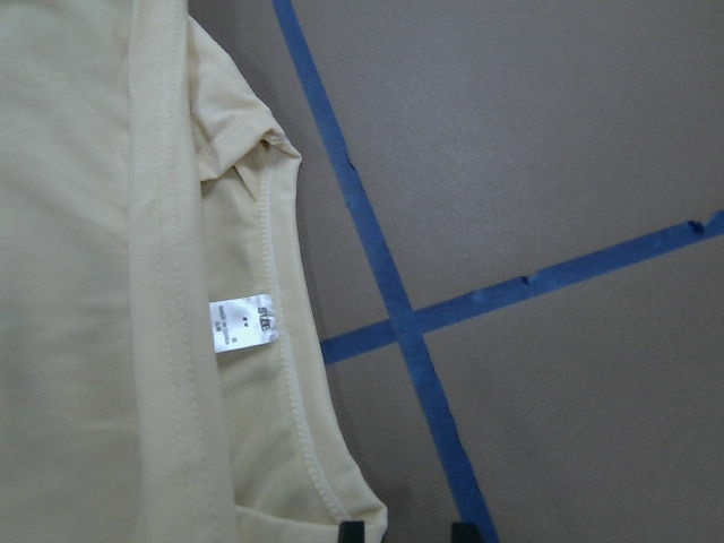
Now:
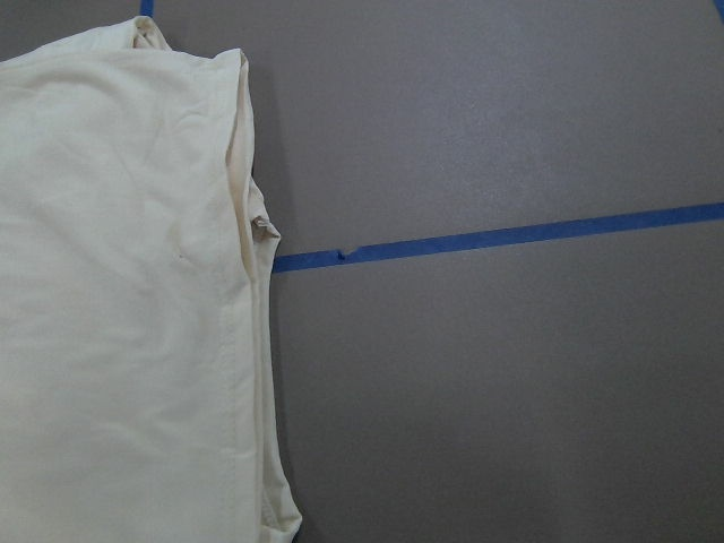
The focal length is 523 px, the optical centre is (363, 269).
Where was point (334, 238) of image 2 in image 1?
[672, 207]
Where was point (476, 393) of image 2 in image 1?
out of view
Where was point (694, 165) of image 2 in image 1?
out of view
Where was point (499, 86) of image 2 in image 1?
out of view
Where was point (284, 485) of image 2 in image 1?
out of view
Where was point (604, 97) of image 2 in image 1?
out of view
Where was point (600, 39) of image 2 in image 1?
out of view
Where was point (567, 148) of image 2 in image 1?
out of view
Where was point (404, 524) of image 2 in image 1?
out of view
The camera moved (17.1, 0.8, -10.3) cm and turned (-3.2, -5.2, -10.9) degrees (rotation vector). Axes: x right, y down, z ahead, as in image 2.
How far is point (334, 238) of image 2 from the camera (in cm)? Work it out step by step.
Same point in image 1: (672, 207)
Lens distortion: small
Corrected for the turn = (672, 207) rotated by (3.2, 5.2, 10.9) degrees = (751, 241)
Shift in x = 751 - 334 = 417 px
Pixels from centre = 751 - 363 = 388 px
Depth = (focal length * move right - pixels from centre * move ahead) / shift = (523 * 17.1 - 388 * (-10.3)) / 417 = (8943.3 - (-3996.4)) / 417 = 12939.7 / 417 = 31.0 cm
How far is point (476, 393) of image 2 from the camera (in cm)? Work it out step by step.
Same point in image 1: out of view, so can't triangulate
Depth by eye ≈ 27.1 cm
